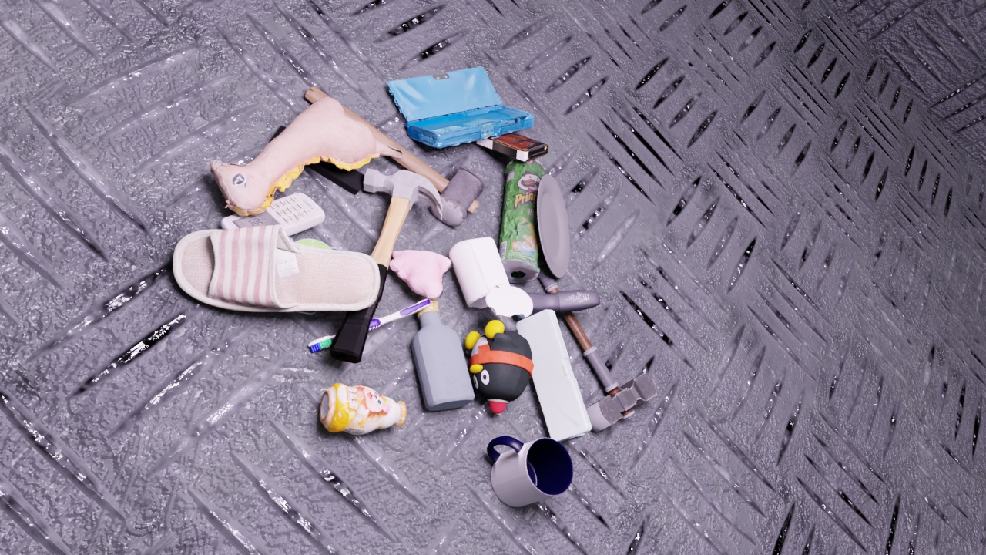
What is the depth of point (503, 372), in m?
1.000
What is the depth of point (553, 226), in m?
1.211
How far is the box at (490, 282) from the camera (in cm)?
109.3
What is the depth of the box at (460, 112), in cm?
126.3
